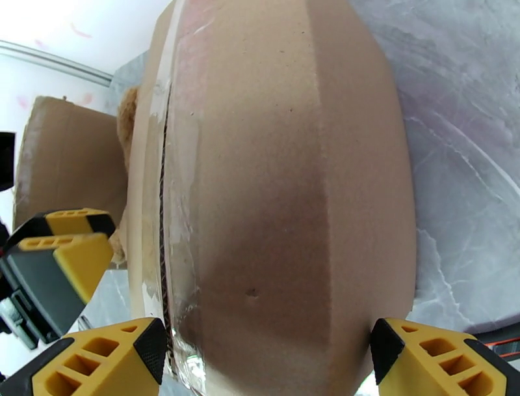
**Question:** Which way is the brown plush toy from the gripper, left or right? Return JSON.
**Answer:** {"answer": "left"}

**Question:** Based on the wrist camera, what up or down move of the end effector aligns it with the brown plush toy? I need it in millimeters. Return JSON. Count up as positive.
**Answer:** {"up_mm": 57}

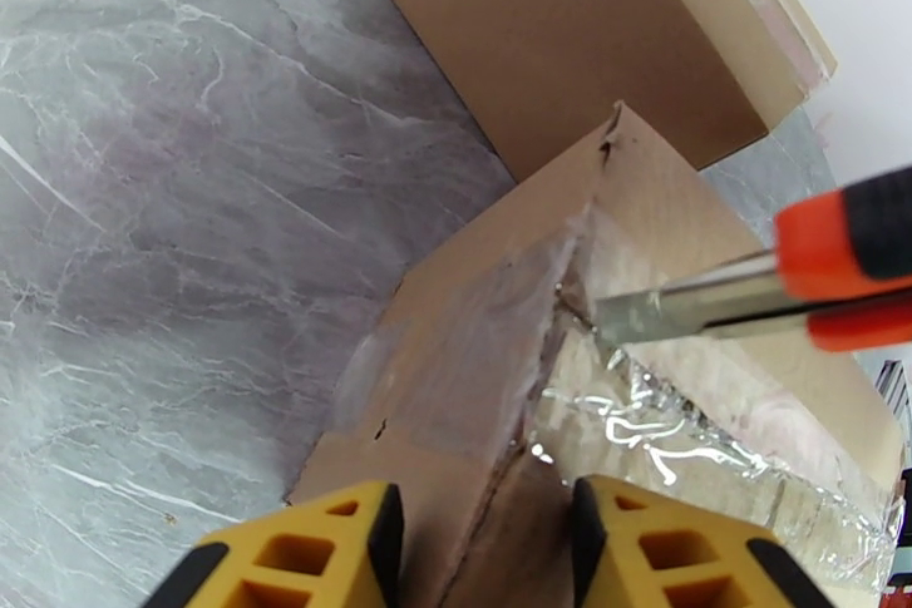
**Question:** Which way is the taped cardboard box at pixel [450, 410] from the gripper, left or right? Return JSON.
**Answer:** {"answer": "left"}

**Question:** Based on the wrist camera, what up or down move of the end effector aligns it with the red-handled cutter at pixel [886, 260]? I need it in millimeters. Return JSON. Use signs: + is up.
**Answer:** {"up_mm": 61}

